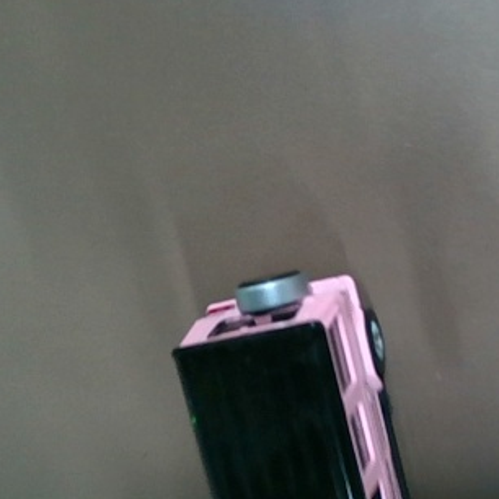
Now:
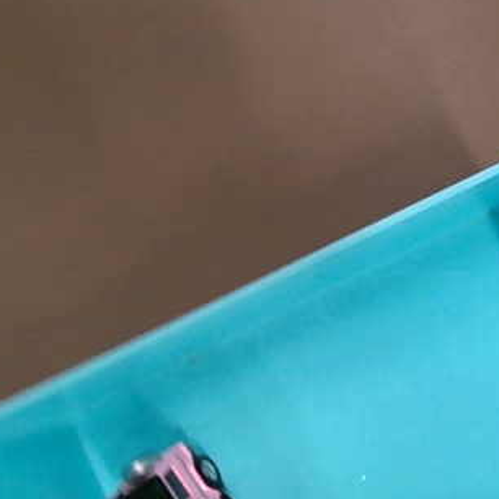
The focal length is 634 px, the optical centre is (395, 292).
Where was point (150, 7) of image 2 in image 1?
[137, 184]
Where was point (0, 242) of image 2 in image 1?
out of view
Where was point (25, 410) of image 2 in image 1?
out of view
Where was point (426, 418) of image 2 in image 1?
out of view
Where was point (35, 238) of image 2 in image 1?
out of view
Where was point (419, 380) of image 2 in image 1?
out of view
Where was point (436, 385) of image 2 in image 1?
out of view
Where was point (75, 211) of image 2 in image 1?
out of view
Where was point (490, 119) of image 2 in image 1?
out of view
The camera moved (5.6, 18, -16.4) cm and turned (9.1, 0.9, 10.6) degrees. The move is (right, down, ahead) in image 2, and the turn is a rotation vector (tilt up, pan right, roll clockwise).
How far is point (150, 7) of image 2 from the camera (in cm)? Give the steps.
Same point in image 1: (137, 184)
Lens distortion: small
Corrected for the turn = (137, 184) rotated by (-9.1, -0.9, -10.6) degrees = (121, 335)
Disparity in y = 335 - 7 = 328 px
Pixels from centre = 335 - 292 = 43 px
Depth = (focal length * move down - pixels from centre * move ahead) / disparity = (634 * 18 - 43 * (-16.4)) / 328 = (11412 - (-705.2)) / 328 = 12117.2 / 328 = 36.9 cm
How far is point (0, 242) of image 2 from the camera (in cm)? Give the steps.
Same point in image 1: out of view, so can't triangulate
Depth: about 37.1 cm
